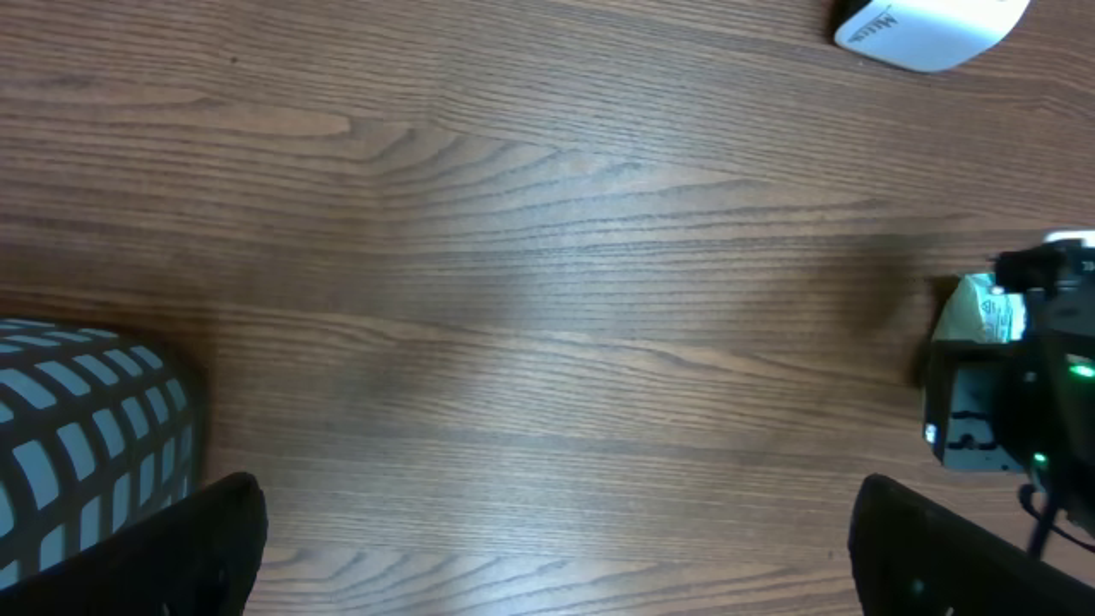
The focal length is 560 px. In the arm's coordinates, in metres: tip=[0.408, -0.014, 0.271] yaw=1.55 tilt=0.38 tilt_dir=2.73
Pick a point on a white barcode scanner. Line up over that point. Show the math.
White barcode scanner: pixel (921, 35)
Spot straight below the gripper: (485, 315)
Offset right in the image ~ 0.267 m
Offset up in the image ~ 0.181 m
Image right, in the arm's axes = (cos(yaw), sin(yaw)) = (cos(1.55), sin(1.55)) = (0.021, 1.000)
Image up, in the arm's axes = (-sin(yaw), cos(yaw)) = (-1.000, 0.021)
Move = offset right * image right + offset up * image up = 0.267 * (0.021, 1.000) + 0.181 * (-1.000, 0.021) = (-0.175, 0.271) m
Target = tip + move = (0.408, -0.014) + (-0.175, 0.271) = (0.233, 0.257) m
Distance to move = sqrt((-0.175)**2 + 0.271**2) = 0.323 m
Already lined up (within 0.02 m)? 0.323 >= 0.02, so no
